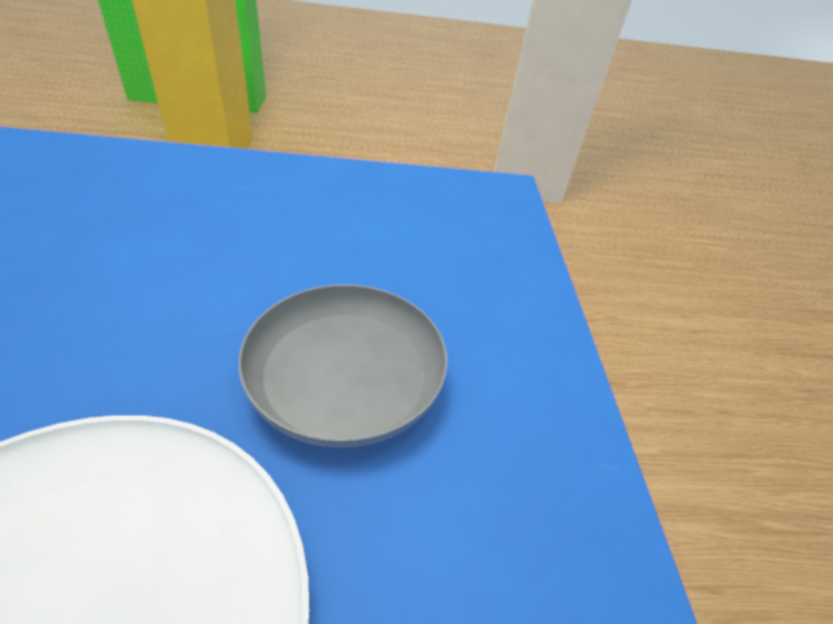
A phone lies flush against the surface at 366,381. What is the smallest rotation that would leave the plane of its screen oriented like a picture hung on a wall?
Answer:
approximately 90°
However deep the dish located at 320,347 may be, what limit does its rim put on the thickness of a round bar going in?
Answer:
approximately 11.5 cm
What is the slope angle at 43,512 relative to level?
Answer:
approximately 0°
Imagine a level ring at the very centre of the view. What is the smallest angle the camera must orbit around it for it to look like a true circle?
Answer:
approximately 47°
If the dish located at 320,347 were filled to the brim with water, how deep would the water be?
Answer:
approximately 1.7 cm
